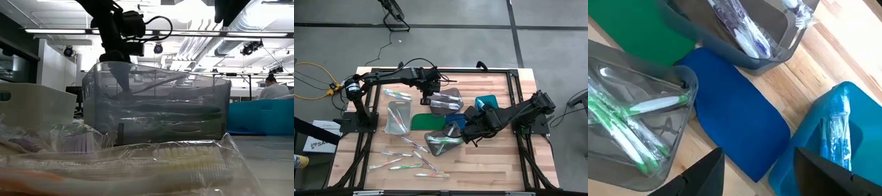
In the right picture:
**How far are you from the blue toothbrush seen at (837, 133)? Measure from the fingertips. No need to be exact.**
0.23 m in a straight line.

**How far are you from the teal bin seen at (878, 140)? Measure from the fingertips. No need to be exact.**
0.31 m in a straight line.

